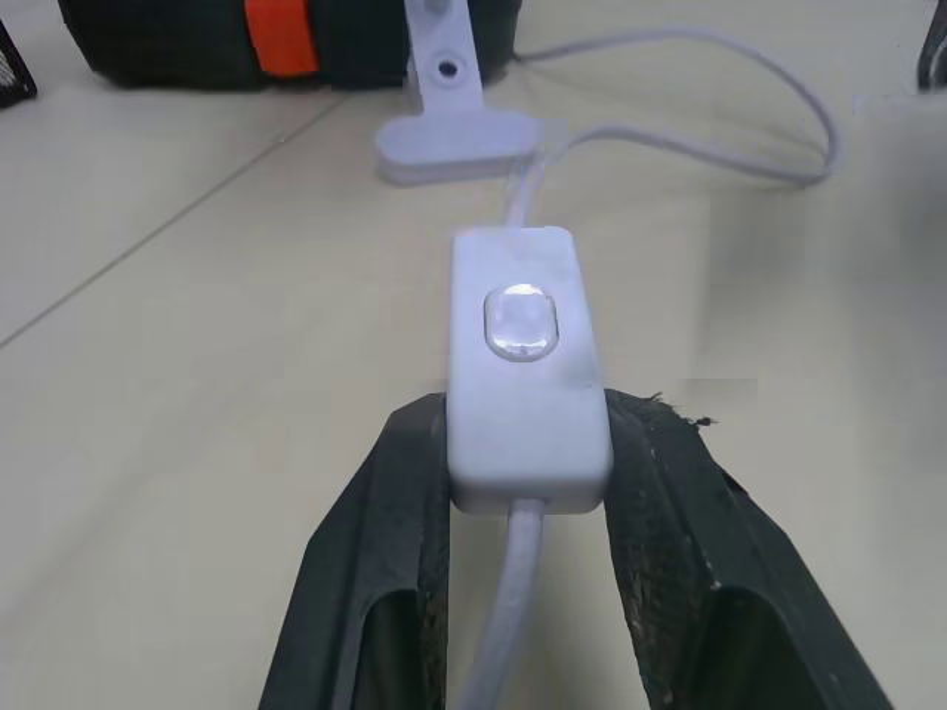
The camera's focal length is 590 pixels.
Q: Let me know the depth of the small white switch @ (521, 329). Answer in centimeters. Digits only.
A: 9
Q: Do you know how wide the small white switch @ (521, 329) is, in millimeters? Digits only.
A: 11
